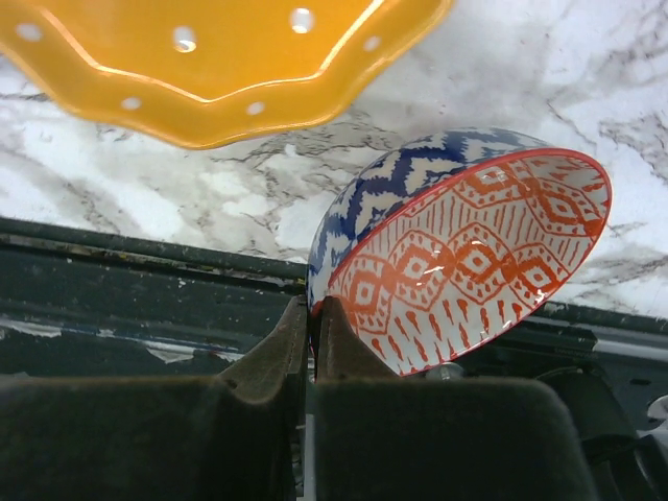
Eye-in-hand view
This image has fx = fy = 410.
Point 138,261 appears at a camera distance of 267 mm.
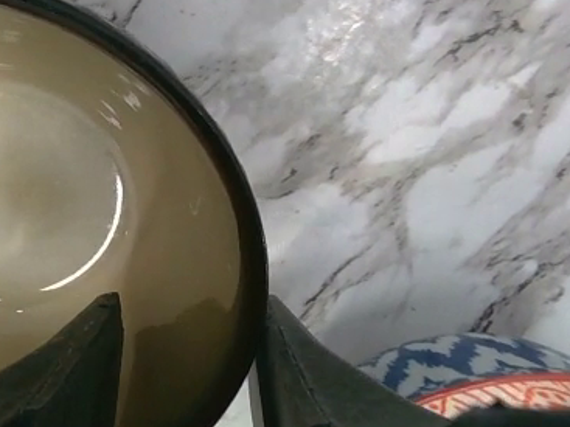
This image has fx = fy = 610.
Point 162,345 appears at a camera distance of 137 mm.
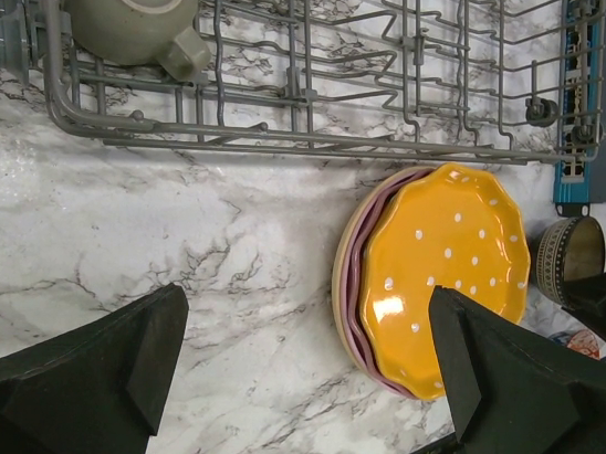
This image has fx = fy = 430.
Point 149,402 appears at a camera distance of 123 mm.
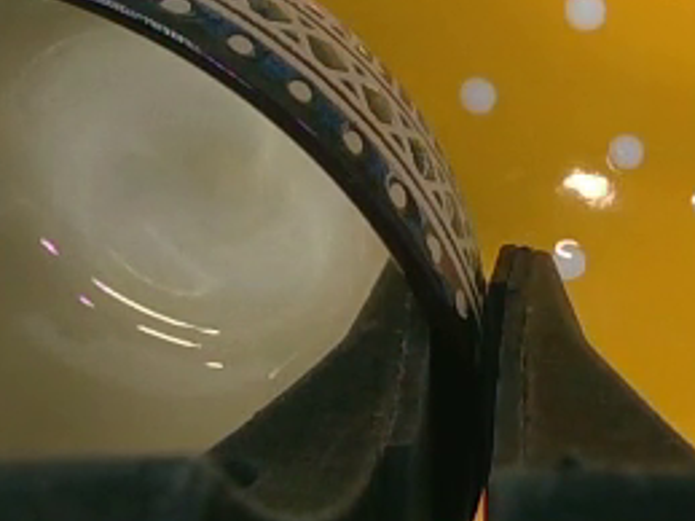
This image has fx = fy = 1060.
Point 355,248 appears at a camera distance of 165 mm.
